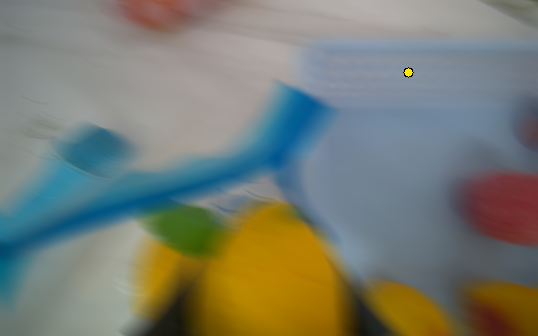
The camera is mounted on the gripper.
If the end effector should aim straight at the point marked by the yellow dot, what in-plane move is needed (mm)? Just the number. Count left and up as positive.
[-124, 79]
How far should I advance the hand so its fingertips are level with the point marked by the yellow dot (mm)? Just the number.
116
